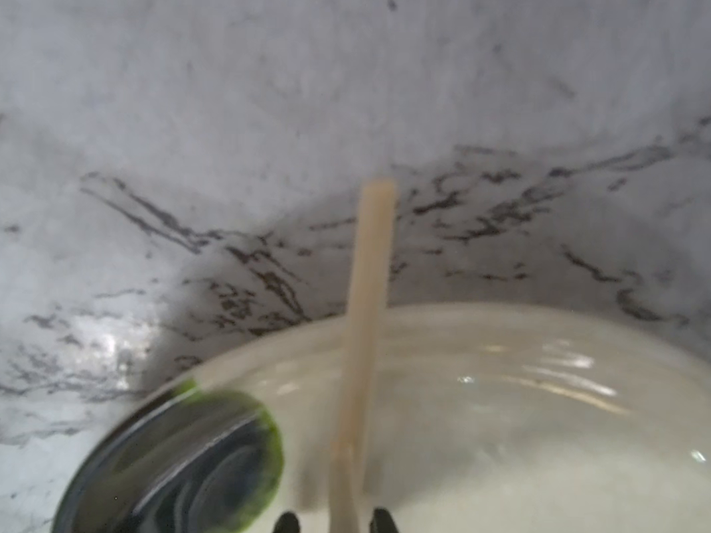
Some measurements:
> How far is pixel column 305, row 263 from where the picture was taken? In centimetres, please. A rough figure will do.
8cm
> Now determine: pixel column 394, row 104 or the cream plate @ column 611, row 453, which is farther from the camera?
the cream plate @ column 611, row 453
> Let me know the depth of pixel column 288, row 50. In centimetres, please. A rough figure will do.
7cm
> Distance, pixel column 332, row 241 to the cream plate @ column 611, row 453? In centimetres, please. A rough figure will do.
7cm
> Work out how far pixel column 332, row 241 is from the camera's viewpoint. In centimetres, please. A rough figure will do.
8cm
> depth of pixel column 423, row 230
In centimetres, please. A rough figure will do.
8cm
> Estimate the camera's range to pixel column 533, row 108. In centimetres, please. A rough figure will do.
7cm
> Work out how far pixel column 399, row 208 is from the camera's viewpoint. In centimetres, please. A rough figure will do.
8cm
